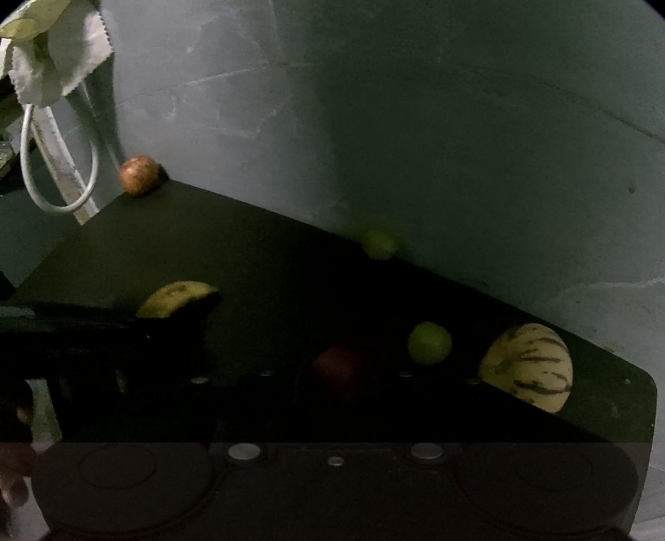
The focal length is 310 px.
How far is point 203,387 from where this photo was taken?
0.08 metres

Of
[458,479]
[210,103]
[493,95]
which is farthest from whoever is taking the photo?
[210,103]

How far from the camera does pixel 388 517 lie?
0.04 meters

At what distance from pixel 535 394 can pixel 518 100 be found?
140 mm

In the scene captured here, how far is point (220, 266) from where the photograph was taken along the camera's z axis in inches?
10.04

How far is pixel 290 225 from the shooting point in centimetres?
28.2

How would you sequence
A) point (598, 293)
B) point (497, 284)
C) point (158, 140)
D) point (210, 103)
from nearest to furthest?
point (598, 293) → point (497, 284) → point (210, 103) → point (158, 140)

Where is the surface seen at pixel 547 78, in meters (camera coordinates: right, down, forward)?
(0.099, -0.098, 0.096)

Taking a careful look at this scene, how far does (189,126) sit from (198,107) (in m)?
0.04

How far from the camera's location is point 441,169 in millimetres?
171

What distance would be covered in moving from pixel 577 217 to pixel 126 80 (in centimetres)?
53.8

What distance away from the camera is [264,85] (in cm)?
19.9

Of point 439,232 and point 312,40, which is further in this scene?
point 439,232

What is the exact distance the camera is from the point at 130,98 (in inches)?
12.63

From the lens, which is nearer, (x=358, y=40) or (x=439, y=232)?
(x=358, y=40)

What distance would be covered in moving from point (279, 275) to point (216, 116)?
0.17m

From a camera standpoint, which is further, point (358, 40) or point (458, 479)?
point (358, 40)

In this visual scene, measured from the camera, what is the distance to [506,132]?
0.427 ft

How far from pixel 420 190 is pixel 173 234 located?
25.7 centimetres

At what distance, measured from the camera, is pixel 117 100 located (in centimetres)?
34.8

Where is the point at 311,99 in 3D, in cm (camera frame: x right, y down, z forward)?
(-1.8, -13.0, 18.7)

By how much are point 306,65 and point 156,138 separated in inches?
12.16

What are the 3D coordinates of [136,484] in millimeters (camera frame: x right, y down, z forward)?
(-36, 36, 39)
